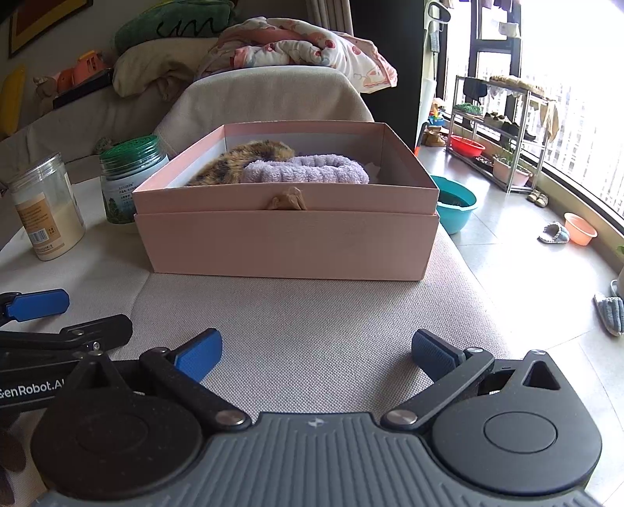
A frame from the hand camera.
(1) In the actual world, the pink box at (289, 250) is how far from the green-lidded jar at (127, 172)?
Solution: Straight line: 168 mm.
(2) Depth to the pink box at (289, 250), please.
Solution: Somewhere near 175 mm.
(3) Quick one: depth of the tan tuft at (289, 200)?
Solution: That's 156 mm.
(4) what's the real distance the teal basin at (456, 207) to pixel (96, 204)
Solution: Roughly 1154 mm.
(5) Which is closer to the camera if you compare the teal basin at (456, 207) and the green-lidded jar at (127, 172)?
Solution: The green-lidded jar is closest.
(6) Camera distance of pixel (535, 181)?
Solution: 1576 mm, roughly.
